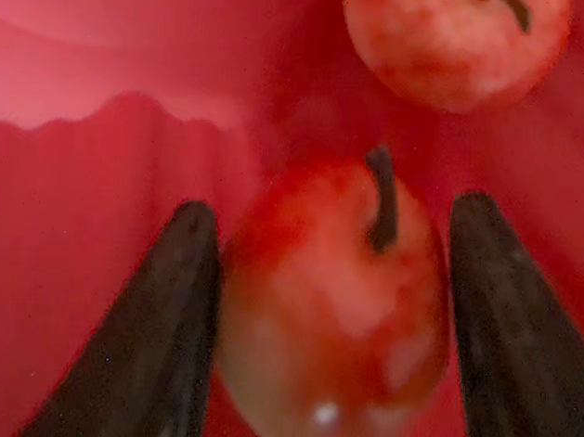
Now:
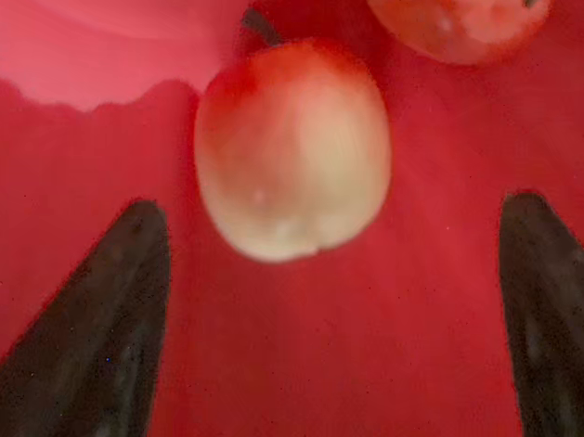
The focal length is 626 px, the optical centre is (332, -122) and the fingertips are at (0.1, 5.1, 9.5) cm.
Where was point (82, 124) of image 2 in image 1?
[27, 144]
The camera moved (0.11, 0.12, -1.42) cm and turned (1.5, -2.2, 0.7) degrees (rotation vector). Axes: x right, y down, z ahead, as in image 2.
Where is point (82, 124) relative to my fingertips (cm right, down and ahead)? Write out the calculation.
In image 1: (27, 144)
Lens distortion: small
Without the rotation = (27, 144) rotated by (-1.5, 2.2, -0.7) degrees = (56, 162)
Shift in y = 162 - 124 = 38 px
Pixels from centre = 162 - (-122) = 284 px
Depth = (focal length * move down - pixels from centre * move ahead) / shift = (626 * 0.12 - 284 * (-1.42)) / 38 = (75.12 - (-403.28)) / 38 = 478.4 / 38 = 12.6 cm
Right of the camera: about -5.1 cm
Down from the camera: about 4.6 cm
Offset = (right, down, depth) - fingertips = (-5.1, 4.6, 12.6) - (0.1, 5.1, 9.5) = (-5.2, -0.5, 3.1) cm
Between the fingers? no
